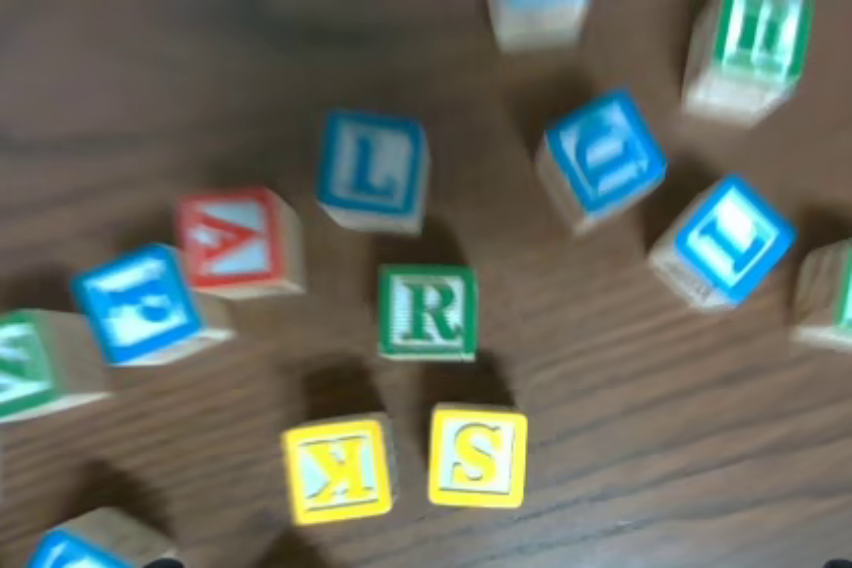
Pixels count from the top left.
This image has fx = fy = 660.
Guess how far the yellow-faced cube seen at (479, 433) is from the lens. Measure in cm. 20.8 cm
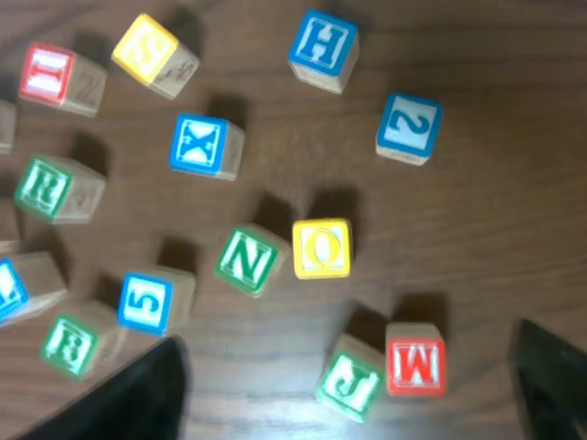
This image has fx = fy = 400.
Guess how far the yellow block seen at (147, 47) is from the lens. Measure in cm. 22.9 cm
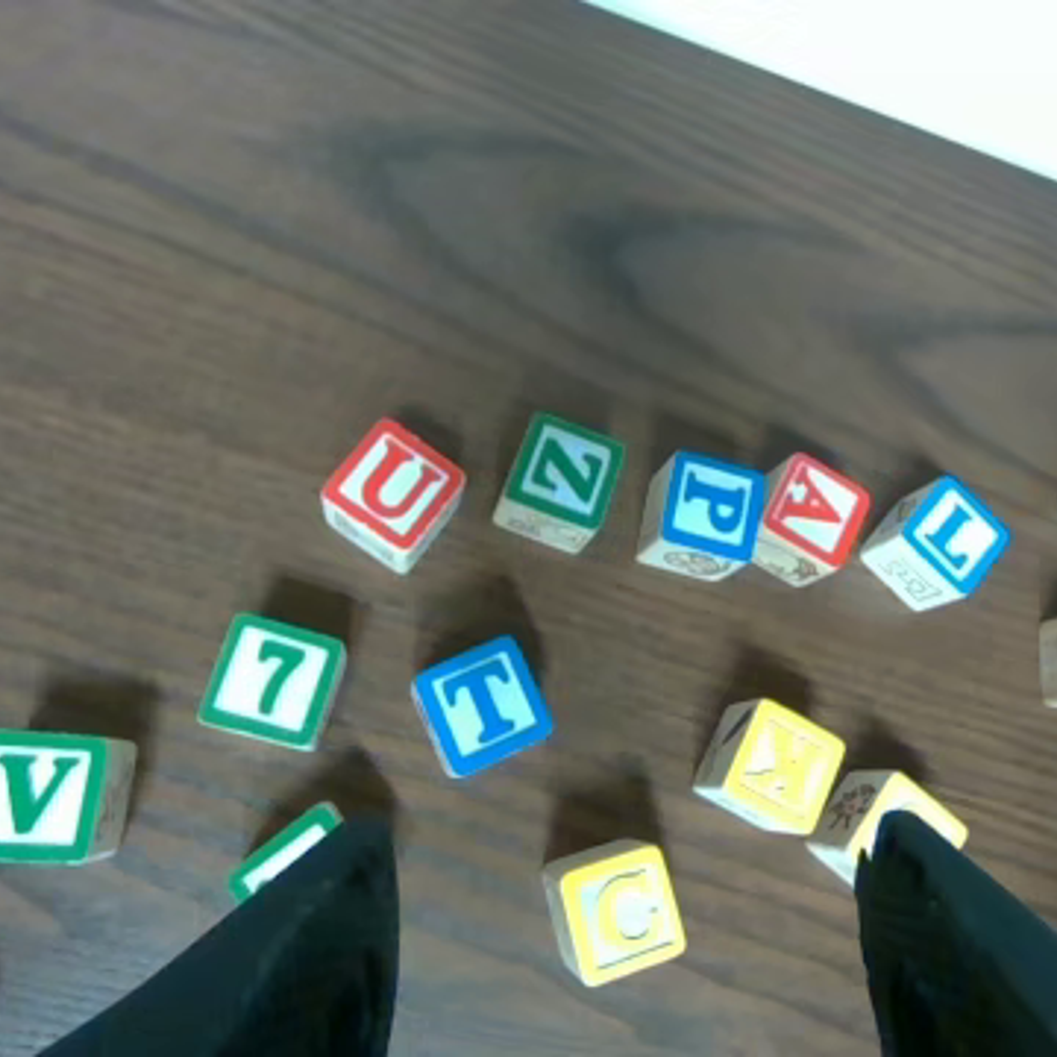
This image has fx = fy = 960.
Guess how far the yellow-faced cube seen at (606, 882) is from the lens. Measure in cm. 25.7 cm
